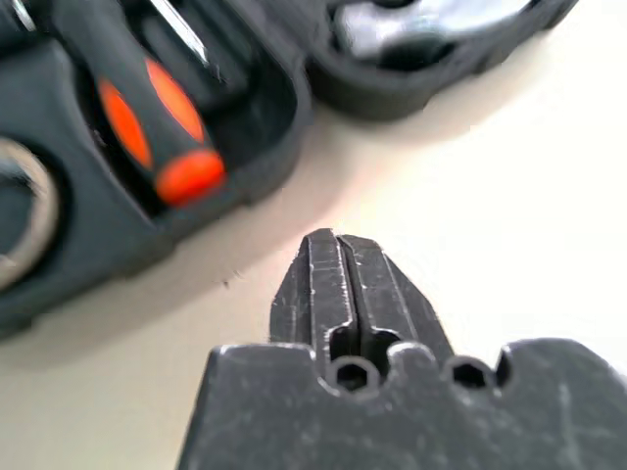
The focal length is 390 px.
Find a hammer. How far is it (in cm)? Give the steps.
Pixel: (373, 31)
Endpoints: (336, 33), (503, 25)
Size in pixels = √((503 − 336)² + (33 − 25)²) = 167 px
Real size ≈ 6.1 cm
Depth = focal length × real size ÷ size in pixels = 390 × 6.1 ÷ 167 = 14.2 cm
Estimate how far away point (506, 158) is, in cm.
14.4
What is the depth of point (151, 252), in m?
0.11
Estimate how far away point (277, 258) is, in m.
0.13
